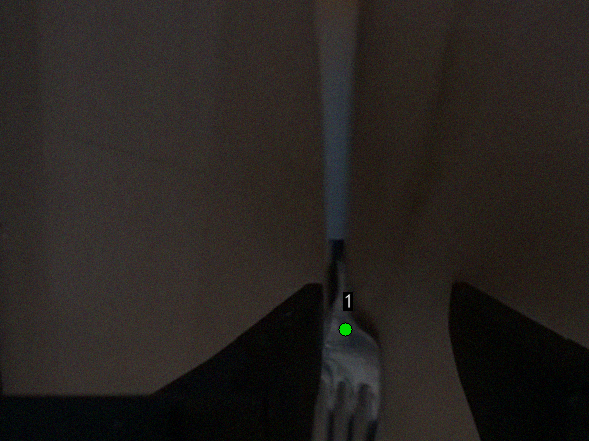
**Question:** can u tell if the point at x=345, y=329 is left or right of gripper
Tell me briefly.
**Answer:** From the hand's current position, the point at x=345, y=329 is to the left.

